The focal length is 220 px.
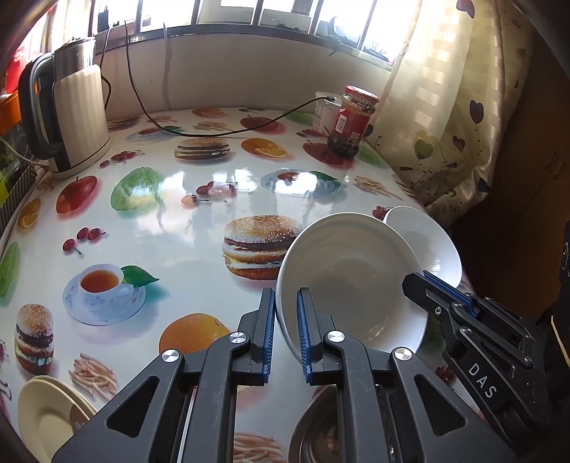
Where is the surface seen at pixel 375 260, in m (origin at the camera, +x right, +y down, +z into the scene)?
(0.071, 0.017, 0.158)

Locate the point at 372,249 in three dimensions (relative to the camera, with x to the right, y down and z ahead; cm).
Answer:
(6.8, 0.8, 15.7)

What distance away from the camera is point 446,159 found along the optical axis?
1.462ft

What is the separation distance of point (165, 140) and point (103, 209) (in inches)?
7.26

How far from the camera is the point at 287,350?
0.17m

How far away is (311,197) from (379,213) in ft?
0.35

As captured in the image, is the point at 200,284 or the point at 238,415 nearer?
the point at 238,415

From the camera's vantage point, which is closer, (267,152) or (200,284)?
(200,284)

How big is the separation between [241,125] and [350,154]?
22.7 centimetres

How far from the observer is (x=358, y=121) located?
0.34 metres

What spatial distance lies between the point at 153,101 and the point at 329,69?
1.482 ft

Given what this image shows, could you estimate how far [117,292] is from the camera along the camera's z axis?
6.32 inches

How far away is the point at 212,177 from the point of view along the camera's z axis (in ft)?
0.93

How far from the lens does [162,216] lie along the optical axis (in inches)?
8.89

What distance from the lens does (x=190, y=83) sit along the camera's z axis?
0.39 m

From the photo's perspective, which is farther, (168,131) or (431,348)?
(168,131)

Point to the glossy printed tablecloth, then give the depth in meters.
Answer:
(171,221), 0.224 meters

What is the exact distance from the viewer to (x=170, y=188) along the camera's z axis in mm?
255
